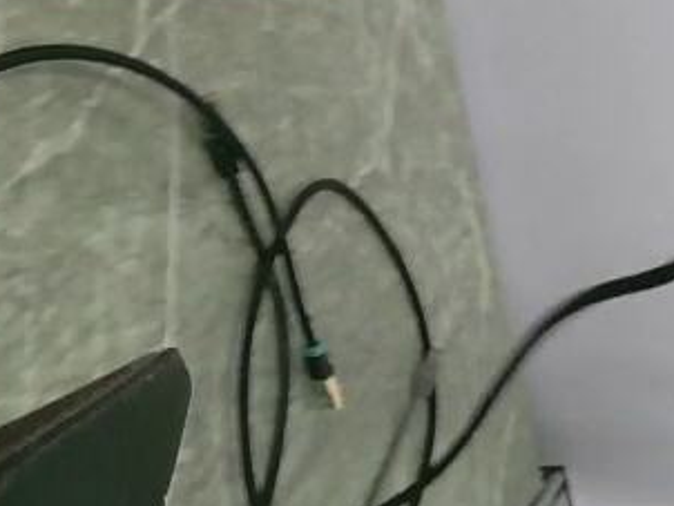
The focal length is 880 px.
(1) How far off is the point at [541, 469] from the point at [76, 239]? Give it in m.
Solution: 0.601 metres
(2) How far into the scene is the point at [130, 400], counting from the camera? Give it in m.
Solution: 0.132 metres
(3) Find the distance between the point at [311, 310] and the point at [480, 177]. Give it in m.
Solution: 0.358 metres
